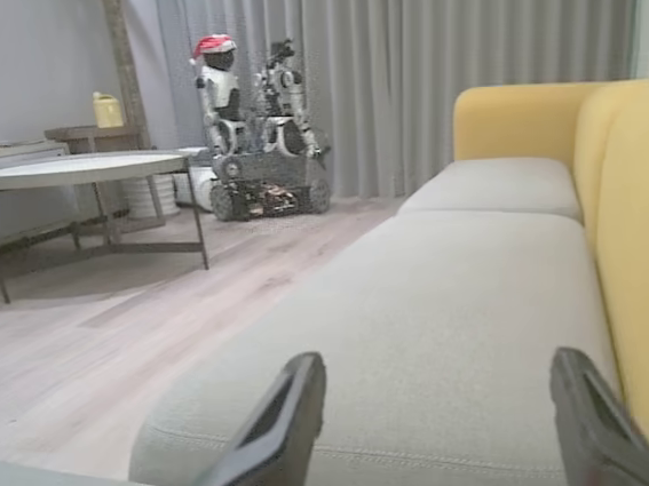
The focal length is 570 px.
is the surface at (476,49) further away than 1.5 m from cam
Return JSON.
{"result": true}
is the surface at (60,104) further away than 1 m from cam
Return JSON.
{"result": true}
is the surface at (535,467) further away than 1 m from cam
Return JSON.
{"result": false}
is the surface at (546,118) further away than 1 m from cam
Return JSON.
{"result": true}
